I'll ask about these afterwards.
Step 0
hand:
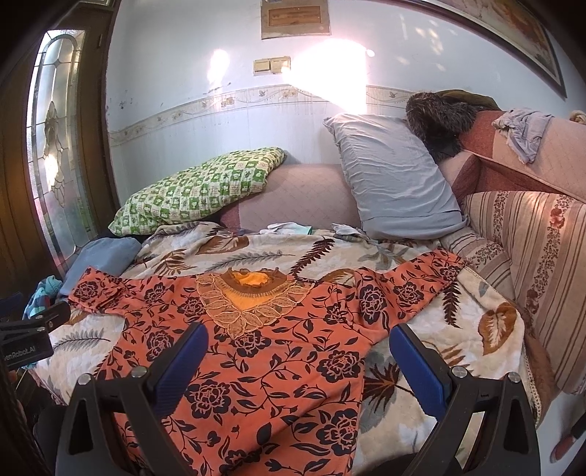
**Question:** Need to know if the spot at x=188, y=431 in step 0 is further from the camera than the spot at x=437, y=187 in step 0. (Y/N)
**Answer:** N

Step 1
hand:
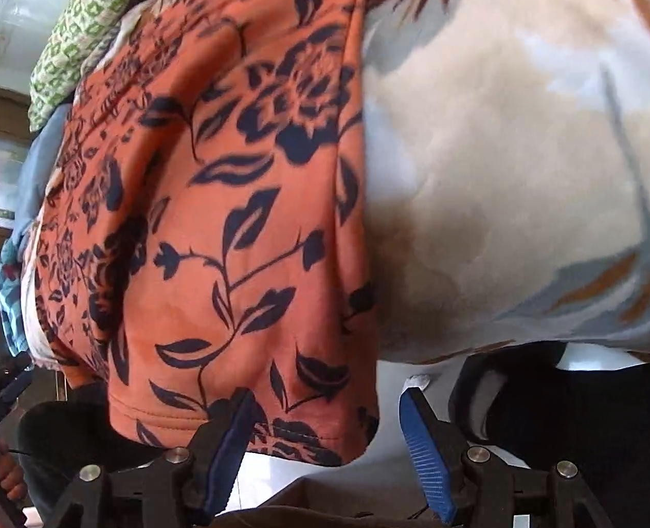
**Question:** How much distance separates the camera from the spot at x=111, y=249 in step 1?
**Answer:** 139 mm

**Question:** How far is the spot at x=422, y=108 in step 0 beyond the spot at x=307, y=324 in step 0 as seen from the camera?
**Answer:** 226 mm

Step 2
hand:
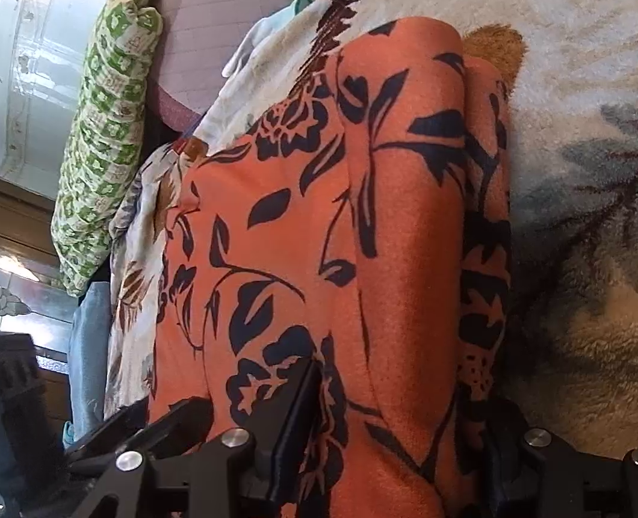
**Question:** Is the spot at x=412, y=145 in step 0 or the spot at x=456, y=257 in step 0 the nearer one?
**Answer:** The spot at x=456, y=257 in step 0

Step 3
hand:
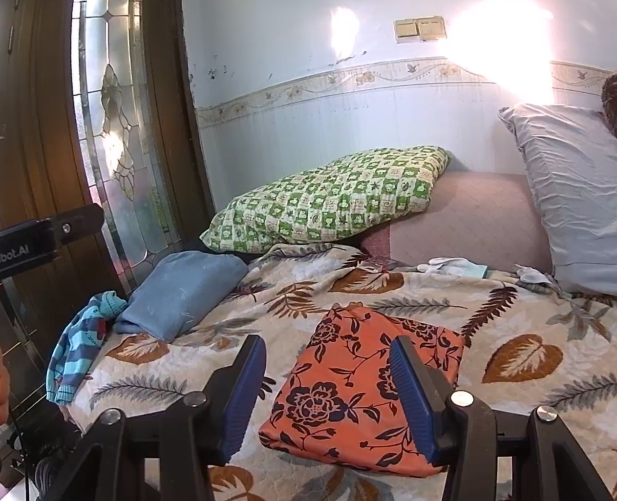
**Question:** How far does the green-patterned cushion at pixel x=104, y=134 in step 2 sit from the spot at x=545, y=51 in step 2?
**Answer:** 587 mm

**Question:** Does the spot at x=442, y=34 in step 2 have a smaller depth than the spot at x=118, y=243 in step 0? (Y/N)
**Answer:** Y

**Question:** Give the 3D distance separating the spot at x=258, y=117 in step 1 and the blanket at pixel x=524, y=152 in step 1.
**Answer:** 99 mm

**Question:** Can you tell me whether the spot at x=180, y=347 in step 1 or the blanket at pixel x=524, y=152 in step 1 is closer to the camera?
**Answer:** The blanket at pixel x=524, y=152 in step 1

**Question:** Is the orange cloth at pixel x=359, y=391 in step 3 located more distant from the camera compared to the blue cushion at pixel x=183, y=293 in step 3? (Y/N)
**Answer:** N

